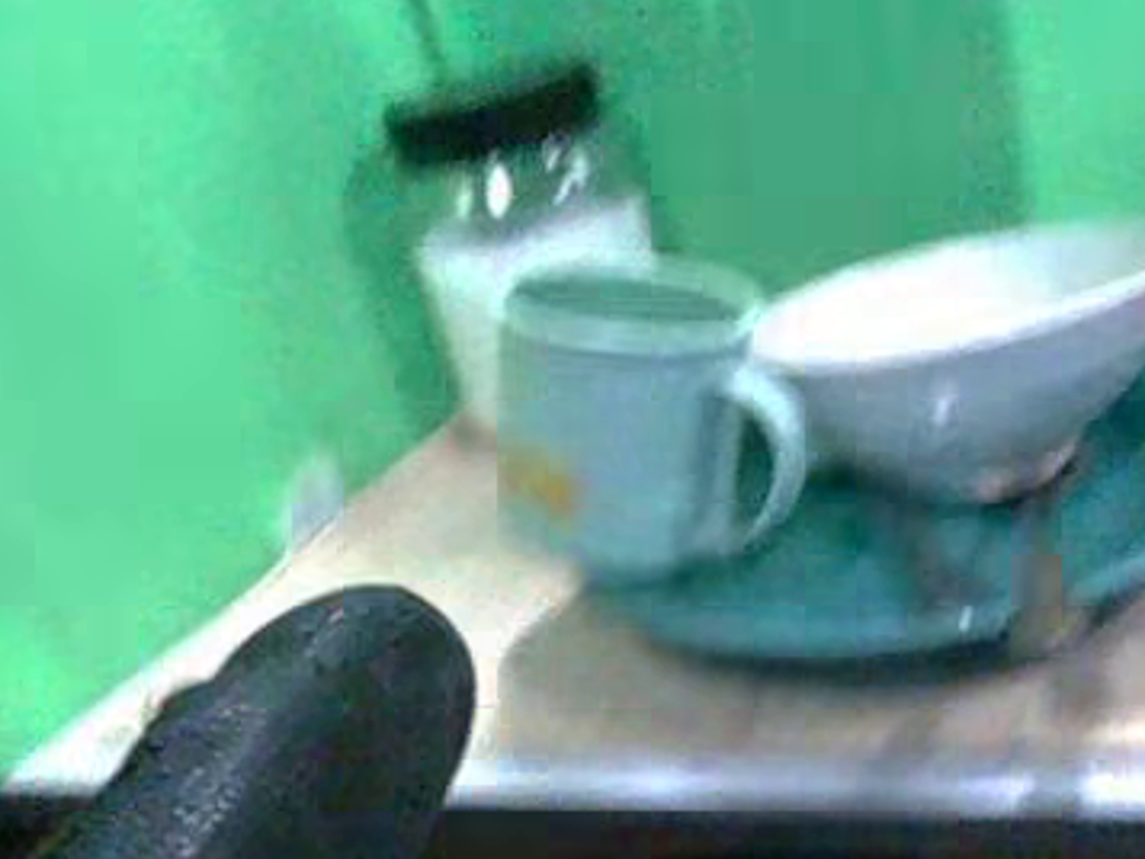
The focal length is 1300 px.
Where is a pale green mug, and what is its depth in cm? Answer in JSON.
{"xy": [630, 386], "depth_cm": 35.0}
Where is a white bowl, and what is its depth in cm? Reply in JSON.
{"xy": [957, 363], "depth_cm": 35.7}
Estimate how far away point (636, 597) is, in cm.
37.9
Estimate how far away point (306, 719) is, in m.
0.075
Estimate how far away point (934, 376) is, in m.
0.361
